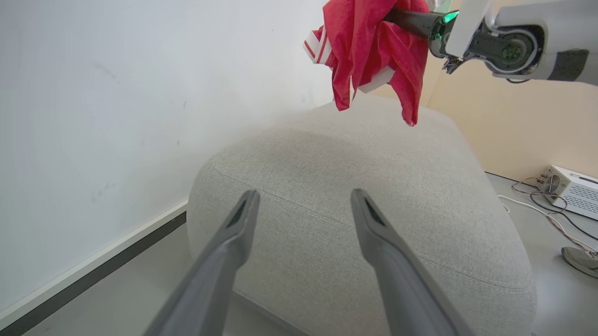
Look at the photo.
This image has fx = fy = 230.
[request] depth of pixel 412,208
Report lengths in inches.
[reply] 12.7
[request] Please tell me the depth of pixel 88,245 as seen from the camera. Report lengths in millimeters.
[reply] 456
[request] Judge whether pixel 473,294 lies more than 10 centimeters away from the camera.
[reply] Yep.
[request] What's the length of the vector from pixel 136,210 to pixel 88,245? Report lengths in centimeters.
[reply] 11.5
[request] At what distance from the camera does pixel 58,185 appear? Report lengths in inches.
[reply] 14.9
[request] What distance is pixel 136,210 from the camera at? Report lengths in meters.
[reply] 0.539
